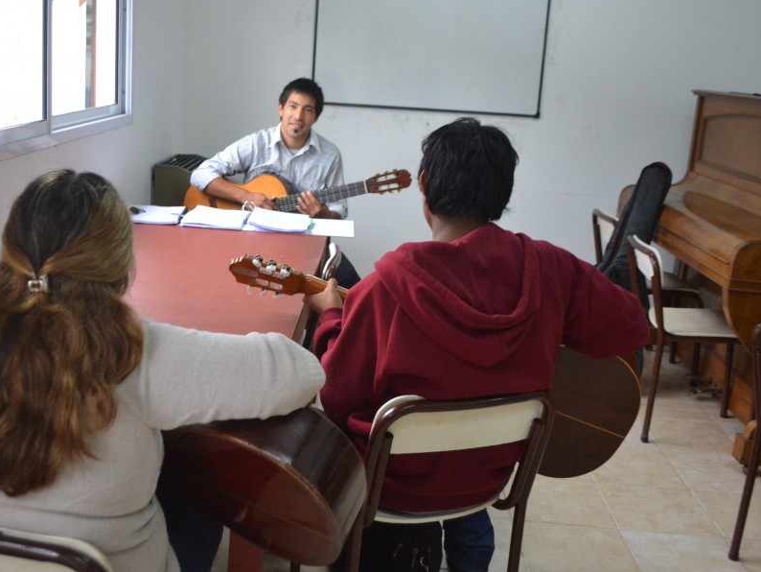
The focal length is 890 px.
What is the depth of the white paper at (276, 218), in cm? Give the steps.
Edges: (249, 216), (309, 227)
Physical size ≈ 22.6 cm
Size in pixels = √((309 - 249)² + (227 - 216)²) = 61 px
Distance = focal length × physical size / size in pixels = 890 × 22.6 / 61 = 329.7 cm
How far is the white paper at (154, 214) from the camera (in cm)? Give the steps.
Edges: (129, 211), (184, 213)
Physical size ≈ 20.3 cm
Size in pixels = √((184 - 129)² + (213 - 211)²) = 55 px
Distance = focal length × physical size / size in pixels = 890 × 20.3 / 55 = 328.5 cm
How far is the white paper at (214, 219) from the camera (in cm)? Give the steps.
Edges: (183, 215), (246, 220)
Physical size ≈ 23.5 cm
Size in pixels = √((246 - 183)² + (220 - 215)²) = 63 px
Distance = focal length × physical size / size in pixels = 890 × 23.5 / 63 = 332.0 cm
